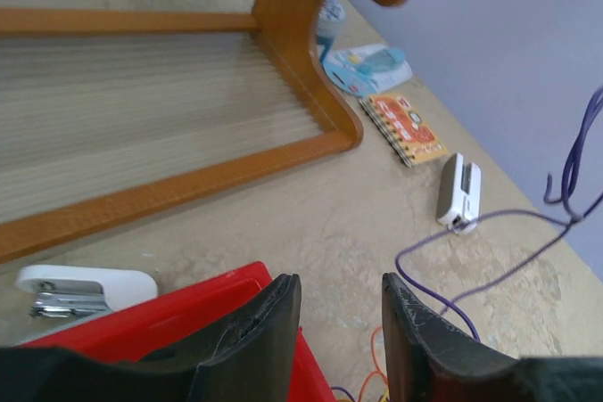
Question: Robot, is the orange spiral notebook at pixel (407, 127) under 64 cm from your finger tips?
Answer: yep

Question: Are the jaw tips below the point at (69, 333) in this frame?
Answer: nope

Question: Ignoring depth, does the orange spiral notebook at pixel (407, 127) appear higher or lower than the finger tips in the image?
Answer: higher

